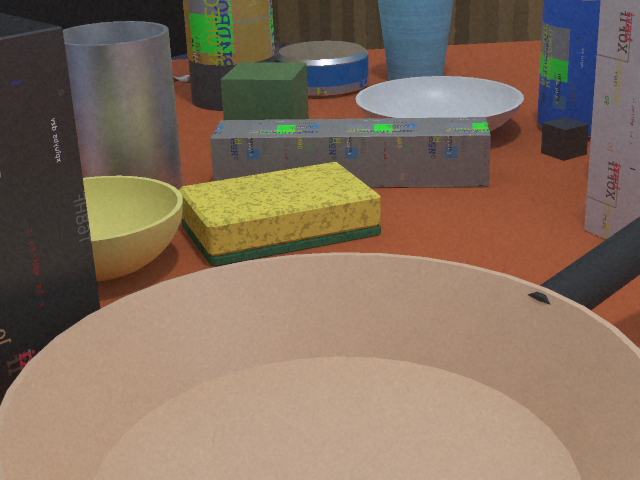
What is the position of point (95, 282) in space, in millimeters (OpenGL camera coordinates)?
(-101, -19, -458)

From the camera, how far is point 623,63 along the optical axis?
21.70 inches

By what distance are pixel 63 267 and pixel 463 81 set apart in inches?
18.86

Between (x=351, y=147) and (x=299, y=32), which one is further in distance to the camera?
(x=299, y=32)

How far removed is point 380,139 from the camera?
0.675 metres

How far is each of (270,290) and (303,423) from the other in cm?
7.5

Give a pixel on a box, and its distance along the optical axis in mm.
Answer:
[360, 149], 678 mm

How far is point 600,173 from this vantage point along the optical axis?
0.586 metres

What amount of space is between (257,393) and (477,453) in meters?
0.102

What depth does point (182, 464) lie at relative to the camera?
400 mm

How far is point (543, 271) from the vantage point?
559 mm

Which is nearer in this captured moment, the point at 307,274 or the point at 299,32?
the point at 307,274

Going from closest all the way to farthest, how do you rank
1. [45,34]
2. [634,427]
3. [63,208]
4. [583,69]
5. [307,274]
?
[634,427] → [45,34] → [63,208] → [307,274] → [583,69]

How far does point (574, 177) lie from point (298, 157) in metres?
0.189

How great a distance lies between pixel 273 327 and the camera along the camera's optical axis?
0.472m

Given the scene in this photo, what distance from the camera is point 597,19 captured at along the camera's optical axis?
0.727 metres

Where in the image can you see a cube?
[265, 91]

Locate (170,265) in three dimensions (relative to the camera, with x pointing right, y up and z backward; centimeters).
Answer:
(-8.6, -1.5, -58.5)

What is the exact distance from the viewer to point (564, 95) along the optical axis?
75.7cm
